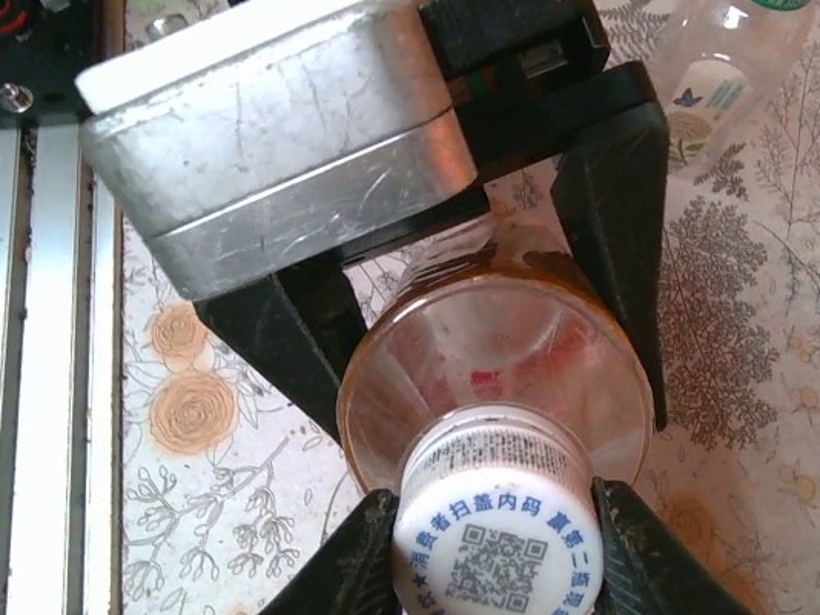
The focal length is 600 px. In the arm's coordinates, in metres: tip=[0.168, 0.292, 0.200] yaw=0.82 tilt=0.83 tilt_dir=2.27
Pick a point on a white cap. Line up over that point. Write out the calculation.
White cap: at (498, 555)
Spot straight below the gripper: (493, 515)
Gap right in the picture ~ -0.002 m
Gap up in the picture ~ -0.006 m
Picture right, in the arm's axes = (cos(yaw), sin(yaw)) = (cos(0.82), sin(0.82)) = (0.682, 0.731)
Picture up, in the arm's axes = (-sin(yaw), cos(yaw)) = (-0.731, 0.682)
Move = gap right * picture right + gap up * picture up = -0.002 * (0.682, 0.731) + (-0.006) * (-0.731, 0.682) = (0.003, -0.006) m
Target = tip + move = (0.168, 0.292) + (0.003, -0.006) = (0.171, 0.286) m
Length of the move = sqrt(0.003**2 + (-0.006)**2) = 0.007 m
Already lined up (within 0.02 m)? 0.007 < 0.02, so yes
